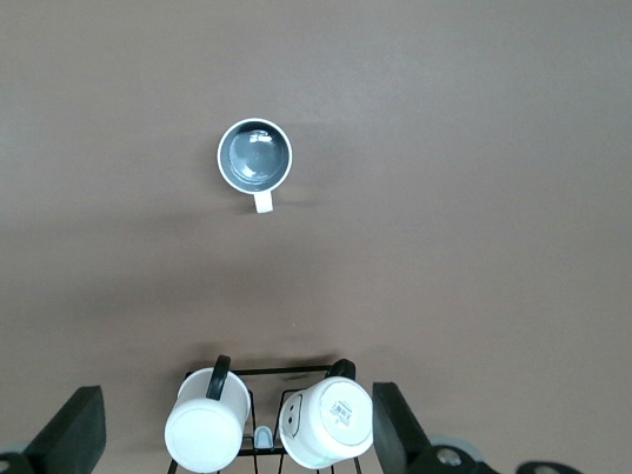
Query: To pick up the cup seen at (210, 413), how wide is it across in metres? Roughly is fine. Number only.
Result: 0.08
